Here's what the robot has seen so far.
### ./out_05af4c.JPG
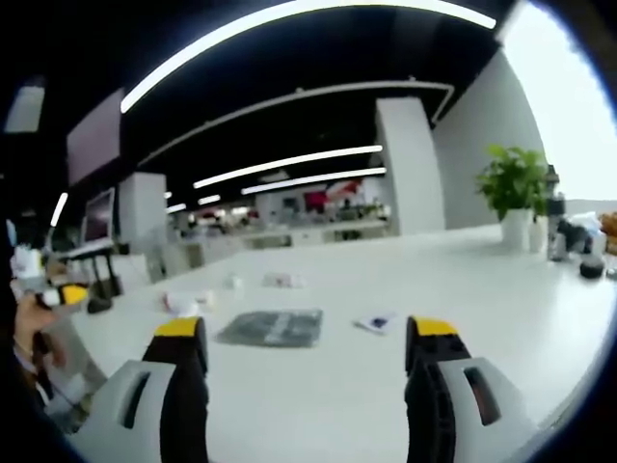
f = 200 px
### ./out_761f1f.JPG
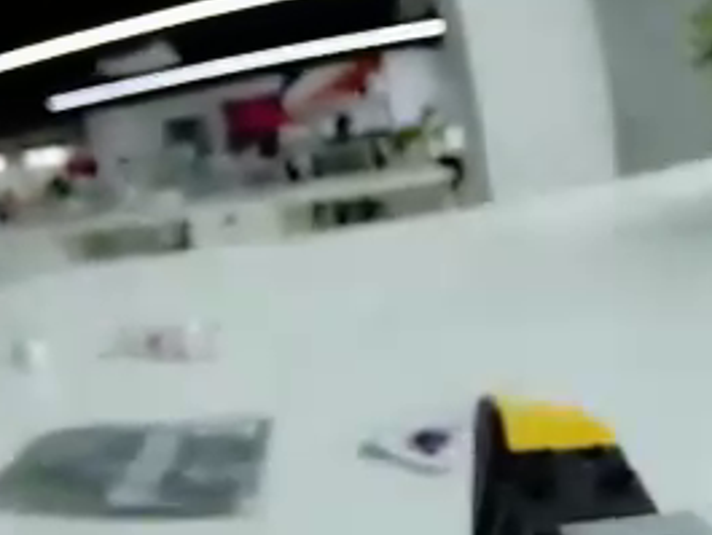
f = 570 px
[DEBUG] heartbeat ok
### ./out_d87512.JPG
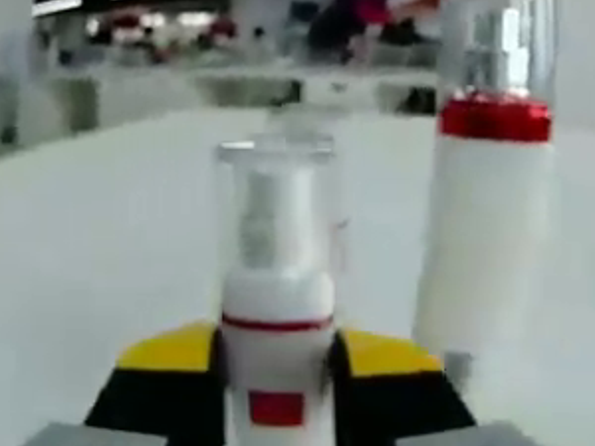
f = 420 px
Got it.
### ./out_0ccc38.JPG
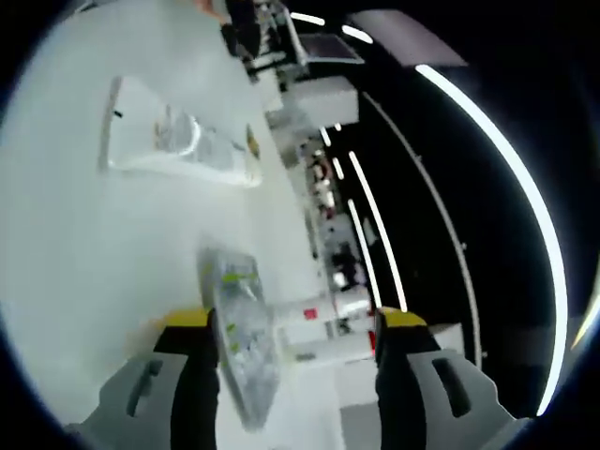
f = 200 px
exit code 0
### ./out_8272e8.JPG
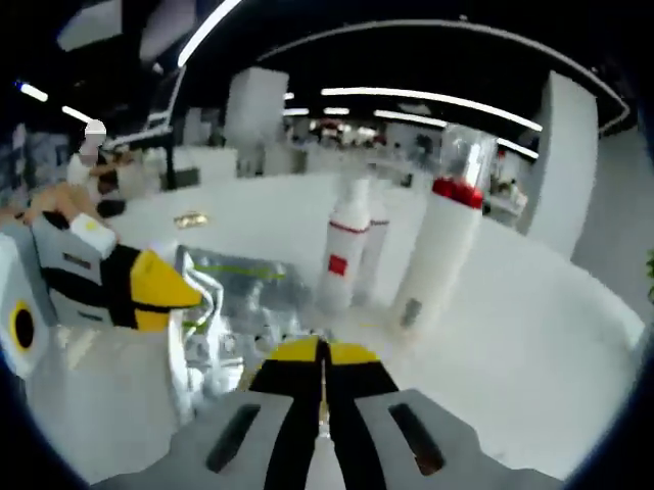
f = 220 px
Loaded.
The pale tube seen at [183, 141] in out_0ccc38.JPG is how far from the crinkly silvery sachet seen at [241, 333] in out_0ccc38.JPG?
About 160 mm
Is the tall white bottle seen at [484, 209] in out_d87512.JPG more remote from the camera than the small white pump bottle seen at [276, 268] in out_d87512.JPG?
Yes
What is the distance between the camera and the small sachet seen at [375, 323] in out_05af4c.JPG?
About 271 mm
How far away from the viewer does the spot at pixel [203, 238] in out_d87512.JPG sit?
About 336 mm
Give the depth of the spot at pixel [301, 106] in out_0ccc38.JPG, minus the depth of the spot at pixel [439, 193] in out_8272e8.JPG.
3686 mm
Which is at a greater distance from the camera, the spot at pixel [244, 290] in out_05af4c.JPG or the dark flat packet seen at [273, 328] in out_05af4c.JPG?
The spot at pixel [244, 290] in out_05af4c.JPG
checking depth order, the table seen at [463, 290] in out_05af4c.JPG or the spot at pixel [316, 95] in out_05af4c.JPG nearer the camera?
The table seen at [463, 290] in out_05af4c.JPG
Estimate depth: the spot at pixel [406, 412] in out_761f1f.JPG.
About 351 mm
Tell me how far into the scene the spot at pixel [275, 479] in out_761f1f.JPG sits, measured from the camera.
About 287 mm
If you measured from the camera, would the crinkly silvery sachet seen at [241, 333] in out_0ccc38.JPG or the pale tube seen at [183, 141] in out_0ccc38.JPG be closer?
The pale tube
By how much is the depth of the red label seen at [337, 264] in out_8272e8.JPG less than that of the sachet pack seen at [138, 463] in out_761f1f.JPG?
135 mm
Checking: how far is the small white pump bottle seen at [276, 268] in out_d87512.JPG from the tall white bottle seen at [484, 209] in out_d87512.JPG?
About 68 mm
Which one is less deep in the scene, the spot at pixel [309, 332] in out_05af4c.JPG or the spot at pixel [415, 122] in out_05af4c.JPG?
The spot at pixel [309, 332] in out_05af4c.JPG
